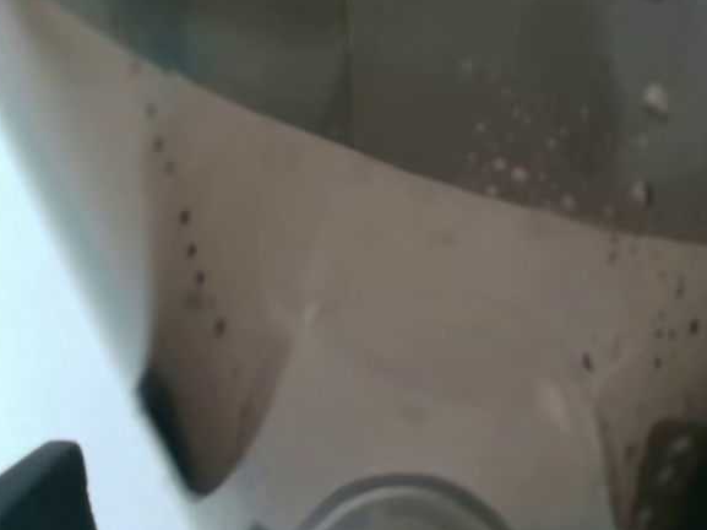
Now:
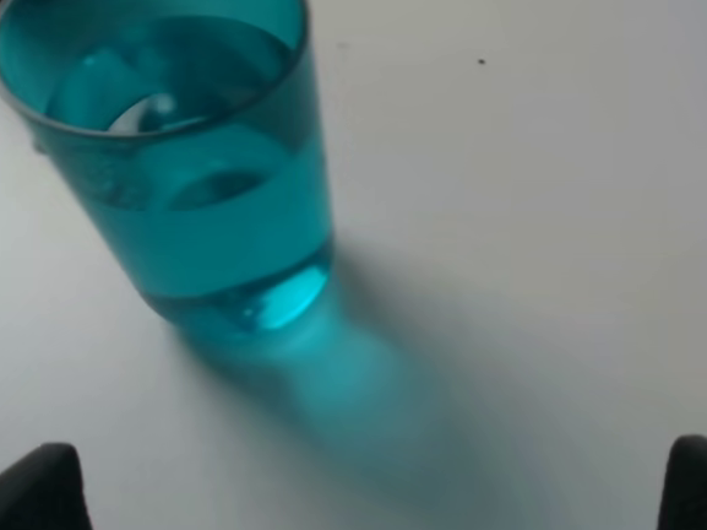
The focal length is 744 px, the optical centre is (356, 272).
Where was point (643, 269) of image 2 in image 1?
out of view
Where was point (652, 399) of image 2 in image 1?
out of view
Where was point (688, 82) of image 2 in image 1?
out of view
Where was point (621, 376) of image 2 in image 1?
out of view
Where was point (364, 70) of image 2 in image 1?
out of view
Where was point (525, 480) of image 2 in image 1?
out of view
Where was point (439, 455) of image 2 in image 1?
out of view
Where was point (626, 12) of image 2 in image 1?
out of view
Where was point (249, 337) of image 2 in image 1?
out of view
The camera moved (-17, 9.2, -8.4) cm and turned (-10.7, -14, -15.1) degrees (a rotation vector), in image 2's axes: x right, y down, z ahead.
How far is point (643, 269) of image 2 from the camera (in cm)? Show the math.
In image 1: out of view, so can't triangulate
Depth by eye ~ 23.6 cm
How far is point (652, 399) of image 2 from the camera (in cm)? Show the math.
In image 1: out of view, so can't triangulate
Depth by eye ~ 21.3 cm
